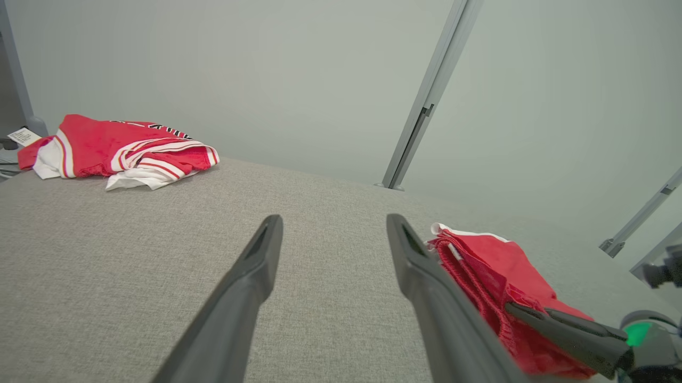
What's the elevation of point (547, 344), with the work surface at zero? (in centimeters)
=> 2.8 cm.
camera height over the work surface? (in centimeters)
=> 20.8 cm.
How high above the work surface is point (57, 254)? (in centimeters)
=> 0.0 cm.
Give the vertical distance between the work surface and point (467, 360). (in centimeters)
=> 16.0 cm.
